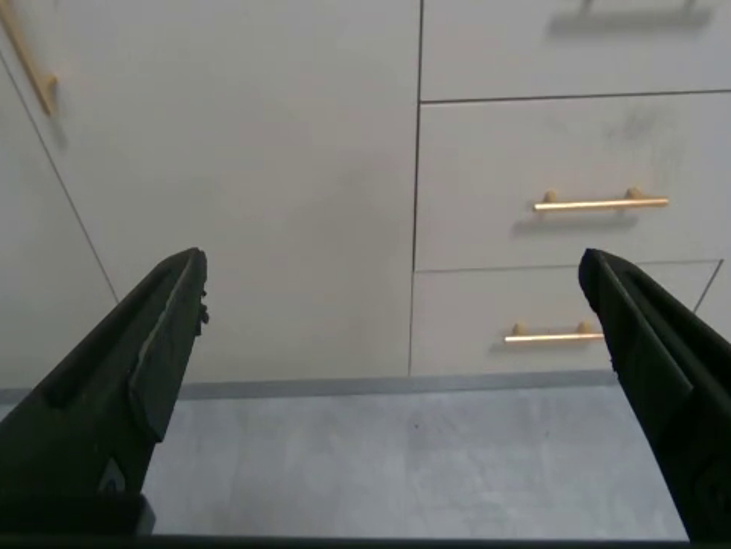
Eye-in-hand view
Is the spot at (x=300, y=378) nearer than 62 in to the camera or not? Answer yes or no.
Yes.
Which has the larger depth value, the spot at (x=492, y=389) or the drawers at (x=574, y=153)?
The spot at (x=492, y=389).
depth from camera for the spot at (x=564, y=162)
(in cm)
52.6 cm.
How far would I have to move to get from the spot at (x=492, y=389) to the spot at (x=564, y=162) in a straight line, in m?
0.414 m.
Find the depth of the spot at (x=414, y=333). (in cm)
68.2 cm.
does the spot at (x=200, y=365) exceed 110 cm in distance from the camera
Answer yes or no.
No.
